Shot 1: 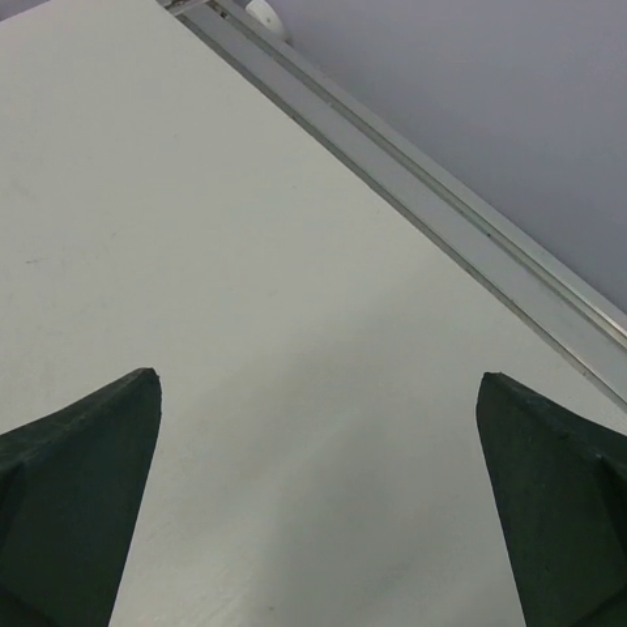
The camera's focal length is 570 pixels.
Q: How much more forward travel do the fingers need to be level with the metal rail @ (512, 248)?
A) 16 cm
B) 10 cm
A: A)
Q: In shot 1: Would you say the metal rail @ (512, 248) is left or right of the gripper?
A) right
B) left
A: A)
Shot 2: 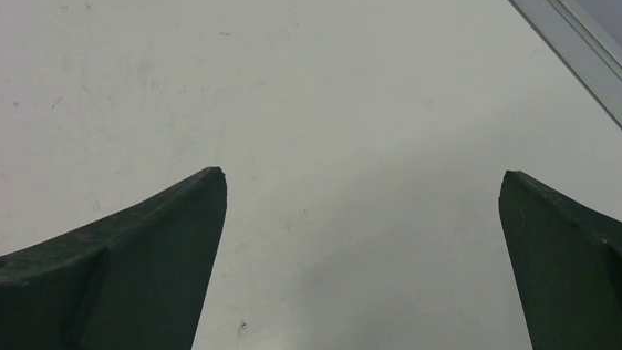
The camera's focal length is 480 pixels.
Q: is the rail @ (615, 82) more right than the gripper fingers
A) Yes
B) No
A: A)
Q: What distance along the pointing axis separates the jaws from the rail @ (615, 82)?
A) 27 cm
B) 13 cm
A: B)
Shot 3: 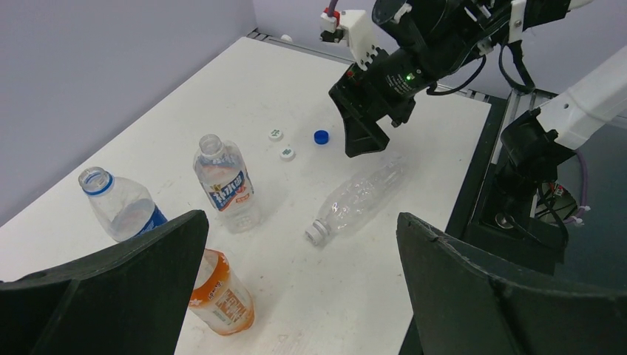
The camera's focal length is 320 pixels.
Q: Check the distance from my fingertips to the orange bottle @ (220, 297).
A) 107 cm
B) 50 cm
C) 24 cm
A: C)
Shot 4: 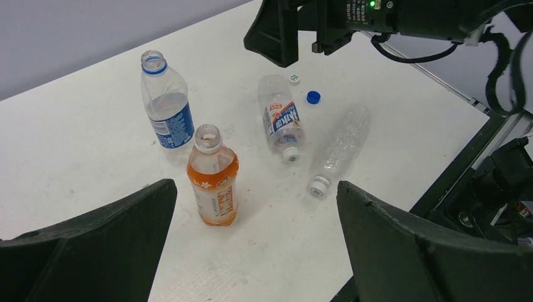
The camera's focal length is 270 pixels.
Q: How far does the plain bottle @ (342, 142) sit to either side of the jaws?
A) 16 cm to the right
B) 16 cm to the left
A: A)
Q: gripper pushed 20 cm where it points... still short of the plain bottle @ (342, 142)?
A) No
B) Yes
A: B)
